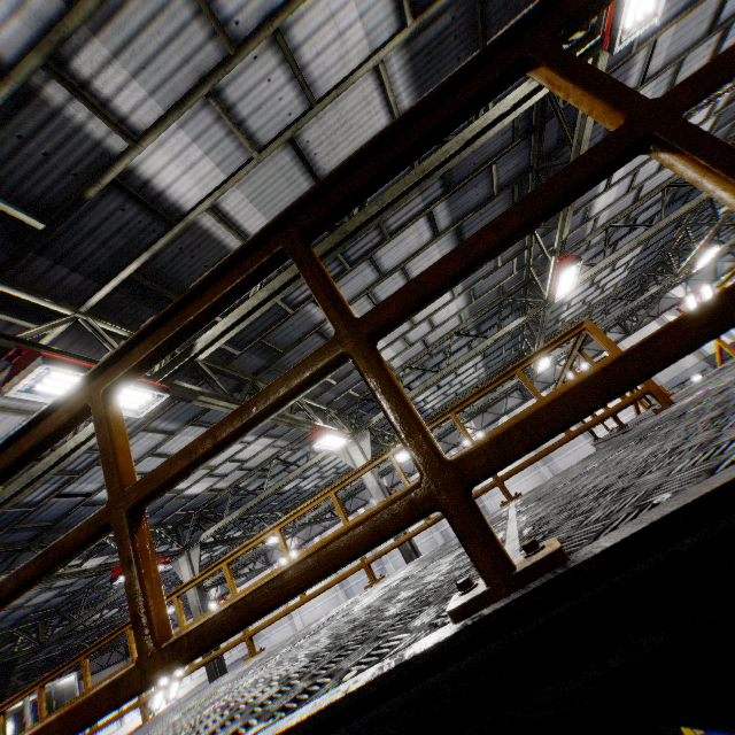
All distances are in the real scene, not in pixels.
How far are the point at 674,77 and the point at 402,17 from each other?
681cm

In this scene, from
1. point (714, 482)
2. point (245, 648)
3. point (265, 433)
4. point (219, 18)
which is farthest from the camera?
point (245, 648)

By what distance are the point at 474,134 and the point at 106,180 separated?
441 centimetres

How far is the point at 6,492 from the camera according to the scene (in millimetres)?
6035

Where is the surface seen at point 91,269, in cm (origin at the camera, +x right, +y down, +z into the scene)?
(-365, -130, 486)

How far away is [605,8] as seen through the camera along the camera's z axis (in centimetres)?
118

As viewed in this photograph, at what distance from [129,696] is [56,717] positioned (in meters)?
0.29

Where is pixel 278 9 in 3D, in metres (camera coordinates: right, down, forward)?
(-0.89, -3.59, 3.69)

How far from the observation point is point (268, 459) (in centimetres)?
1323

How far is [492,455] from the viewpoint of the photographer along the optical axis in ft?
2.90

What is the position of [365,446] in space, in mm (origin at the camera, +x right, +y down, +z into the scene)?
(-57, 2592, 12109)

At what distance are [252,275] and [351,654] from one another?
135cm

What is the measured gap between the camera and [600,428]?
75.3ft

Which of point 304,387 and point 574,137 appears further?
point 574,137

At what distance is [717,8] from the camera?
6562 millimetres

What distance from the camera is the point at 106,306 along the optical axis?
5387 mm

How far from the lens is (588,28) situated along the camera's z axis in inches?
178

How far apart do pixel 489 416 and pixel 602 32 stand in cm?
2310

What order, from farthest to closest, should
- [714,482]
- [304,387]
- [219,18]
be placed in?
[219,18] > [304,387] > [714,482]

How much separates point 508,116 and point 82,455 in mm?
9964

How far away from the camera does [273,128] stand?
4574 millimetres

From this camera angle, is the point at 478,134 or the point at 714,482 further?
the point at 478,134

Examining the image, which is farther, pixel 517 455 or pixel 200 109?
pixel 200 109
